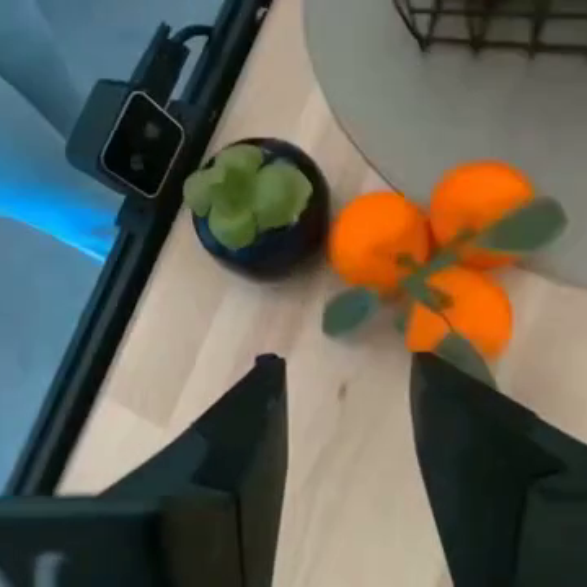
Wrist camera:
how far do I still have to push forward to be even with the tangerines near (439, 260)
Answer in centimetres. Digits only.
10.1
Is the tangerines near (439, 260) further left than the gripper is?
No
